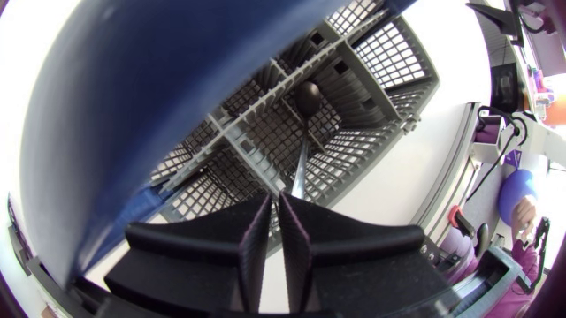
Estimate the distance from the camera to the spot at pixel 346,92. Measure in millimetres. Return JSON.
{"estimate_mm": 178}
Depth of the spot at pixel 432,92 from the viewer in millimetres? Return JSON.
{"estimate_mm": 120}
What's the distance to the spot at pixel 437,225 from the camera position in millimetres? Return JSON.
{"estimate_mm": 219}
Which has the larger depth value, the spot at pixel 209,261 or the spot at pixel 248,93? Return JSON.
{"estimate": "spot at pixel 248,93"}
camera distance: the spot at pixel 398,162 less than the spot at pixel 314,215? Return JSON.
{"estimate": false}
